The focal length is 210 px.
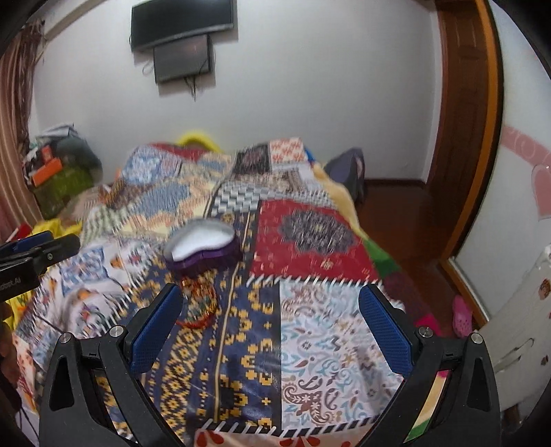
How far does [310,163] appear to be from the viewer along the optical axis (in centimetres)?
70.9

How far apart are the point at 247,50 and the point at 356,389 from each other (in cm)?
158.8

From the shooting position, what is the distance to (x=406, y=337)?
0.062m

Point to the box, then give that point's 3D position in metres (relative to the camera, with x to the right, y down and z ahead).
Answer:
[203,247], at (-0.084, 0.025, 0.264)

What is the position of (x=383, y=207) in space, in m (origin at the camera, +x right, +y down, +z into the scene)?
(0.896, -0.157, 1.493)

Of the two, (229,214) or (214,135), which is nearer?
(229,214)

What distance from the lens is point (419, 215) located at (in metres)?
1.392

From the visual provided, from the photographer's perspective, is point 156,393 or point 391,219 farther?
point 391,219

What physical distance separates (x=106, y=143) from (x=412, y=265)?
2.325m

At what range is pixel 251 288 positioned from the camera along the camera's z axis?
0.220 meters

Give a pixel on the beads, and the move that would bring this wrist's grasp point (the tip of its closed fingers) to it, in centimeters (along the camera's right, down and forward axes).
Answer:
(200, 302), offset (-7.5, 4.5, 8.3)

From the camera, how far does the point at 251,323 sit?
0.183 meters

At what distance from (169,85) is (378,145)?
5.437 ft

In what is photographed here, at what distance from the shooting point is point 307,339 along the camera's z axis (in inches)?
6.42

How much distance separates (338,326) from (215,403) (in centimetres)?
12.6

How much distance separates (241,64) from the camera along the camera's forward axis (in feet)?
3.578

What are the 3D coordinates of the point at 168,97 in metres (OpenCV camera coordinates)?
(-0.697, -0.907, 1.159)

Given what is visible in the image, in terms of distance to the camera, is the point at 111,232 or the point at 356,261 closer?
the point at 356,261

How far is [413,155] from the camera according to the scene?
154.9 cm
